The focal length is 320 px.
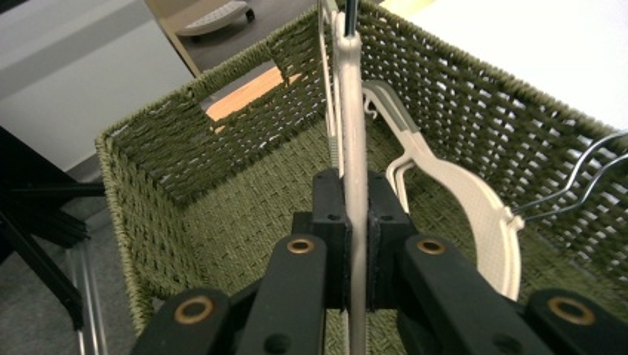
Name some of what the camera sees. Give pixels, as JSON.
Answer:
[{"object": "wire hook", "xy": [573, 173]}, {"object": "cream hanger", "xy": [354, 139]}]

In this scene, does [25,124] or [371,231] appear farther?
[25,124]

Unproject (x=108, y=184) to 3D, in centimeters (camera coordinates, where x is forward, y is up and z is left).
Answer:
(22.7, -0.5, 14.7)

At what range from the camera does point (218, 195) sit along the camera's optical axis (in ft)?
1.14

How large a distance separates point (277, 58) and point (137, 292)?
0.23 meters

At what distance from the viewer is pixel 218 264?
304 millimetres

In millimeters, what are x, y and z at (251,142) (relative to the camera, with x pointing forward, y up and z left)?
(352, 38, 69)

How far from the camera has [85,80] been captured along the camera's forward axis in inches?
46.07

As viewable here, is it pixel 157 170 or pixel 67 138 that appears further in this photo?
pixel 67 138

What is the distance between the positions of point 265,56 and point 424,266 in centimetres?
27.3

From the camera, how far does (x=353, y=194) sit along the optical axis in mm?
84

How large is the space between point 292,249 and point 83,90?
4.750 feet

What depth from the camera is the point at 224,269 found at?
299 millimetres

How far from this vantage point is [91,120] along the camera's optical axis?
126.2 cm

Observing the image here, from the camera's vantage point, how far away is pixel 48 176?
3.577 feet

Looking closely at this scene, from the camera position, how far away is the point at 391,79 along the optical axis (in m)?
0.31

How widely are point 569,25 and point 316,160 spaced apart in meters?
0.33

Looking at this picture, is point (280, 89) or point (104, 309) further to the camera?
point (104, 309)
